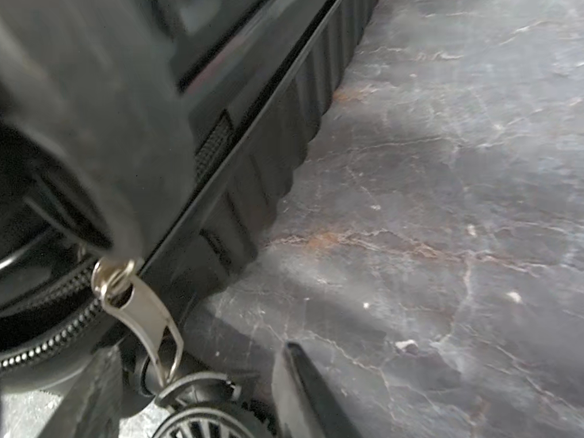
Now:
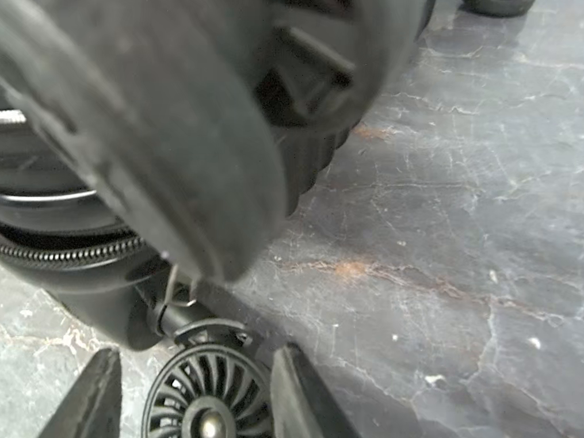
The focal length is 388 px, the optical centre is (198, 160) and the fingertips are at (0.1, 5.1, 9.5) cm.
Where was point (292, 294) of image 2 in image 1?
[264, 272]
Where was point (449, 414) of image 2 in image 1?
[418, 378]
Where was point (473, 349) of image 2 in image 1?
[447, 309]
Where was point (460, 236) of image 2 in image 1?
[437, 192]
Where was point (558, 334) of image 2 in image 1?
[541, 284]
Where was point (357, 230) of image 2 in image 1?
[330, 199]
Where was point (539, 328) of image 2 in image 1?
[519, 281]
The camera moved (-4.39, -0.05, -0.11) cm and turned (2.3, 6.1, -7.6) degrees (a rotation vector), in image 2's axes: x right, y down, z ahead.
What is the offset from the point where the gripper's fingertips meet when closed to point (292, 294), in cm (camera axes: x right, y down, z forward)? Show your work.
Match in image 1: (264, 272)
Lens distortion: small
Without the rotation = (264, 272) rotated by (-2.3, -6.1, 7.6) degrees = (206, 293)
Disparity in x = 206 − 292 = -86 px
Pixels from centre = 206 − 198 = 8 px
Depth = (focal length × move right − pixels from centre × move ahead) / disparity = (388 × (-4.39) − 8 × (-0.11)) / (-86) = (-1703.32 − (-0.88)) / (-86) = -1702.44 / (-86) = 19.8 cm
Right of the camera ≈ 4.8 cm
Down from the camera ≈ 6.4 cm
Offset = (right, down, depth) − fingertips = (4.8, 6.4, 19.8) − (0.1, 5.1, 9.5) = (4.7, 1.3, 10.3) cm
Between the fingers? no
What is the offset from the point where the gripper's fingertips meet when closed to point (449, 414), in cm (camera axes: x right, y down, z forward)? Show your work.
Match in image 1: (418, 378)
Lens distortion: small
Without the rotation = (418, 378) rotated by (-2.3, -6.1, 7.6) degrees = (341, 412)
Disparity in x = 341 − 449 = -108 px
Pixels from centre = 341 − 198 = 143 px
Depth = (focal length × move right − pixels from centre × move ahead) / disparity = (388 × (-4.39) − 143 × (-0.11)) / (-108) = (-1703.32 − (-15.73)) / (-108) = -1687.59 / (-108) = 15.6 cm
Right of the camera ≈ 10.1 cm
Down from the camera ≈ 9.5 cm
Offset = (right, down, depth) − fingertips = (10.1, 9.5, 15.6) − (0.1, 5.1, 9.5) = (10.0, 4.4, 6.1) cm
Between the fingers? no
